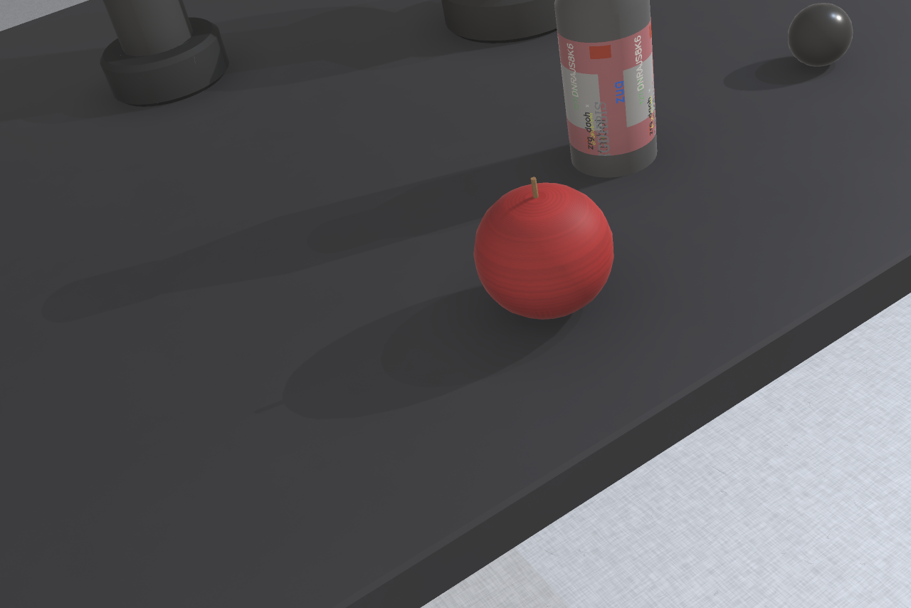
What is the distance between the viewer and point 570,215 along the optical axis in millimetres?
459

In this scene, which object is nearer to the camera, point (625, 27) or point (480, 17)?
point (625, 27)

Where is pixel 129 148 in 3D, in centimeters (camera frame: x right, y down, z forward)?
(-24.0, -11.5, 73.0)

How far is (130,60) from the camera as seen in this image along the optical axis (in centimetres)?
77.1

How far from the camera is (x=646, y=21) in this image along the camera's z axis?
54.1 cm

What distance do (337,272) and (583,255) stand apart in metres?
0.161

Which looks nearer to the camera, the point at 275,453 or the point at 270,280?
the point at 275,453

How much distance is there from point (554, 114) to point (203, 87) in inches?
11.65

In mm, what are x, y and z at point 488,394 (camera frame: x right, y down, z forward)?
(15, 42, 459)

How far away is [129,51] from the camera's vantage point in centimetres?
77.8

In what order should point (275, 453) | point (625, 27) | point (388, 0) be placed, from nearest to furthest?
point (275, 453) < point (625, 27) < point (388, 0)

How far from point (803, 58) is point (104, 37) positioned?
2.063 feet

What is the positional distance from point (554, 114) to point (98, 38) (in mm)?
495

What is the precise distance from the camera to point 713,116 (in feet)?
2.047

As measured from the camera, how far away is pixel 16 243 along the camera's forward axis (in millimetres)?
646

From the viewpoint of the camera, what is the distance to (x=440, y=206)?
0.595 meters

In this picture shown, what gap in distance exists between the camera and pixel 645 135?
57.8cm

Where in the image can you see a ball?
[820, 34]
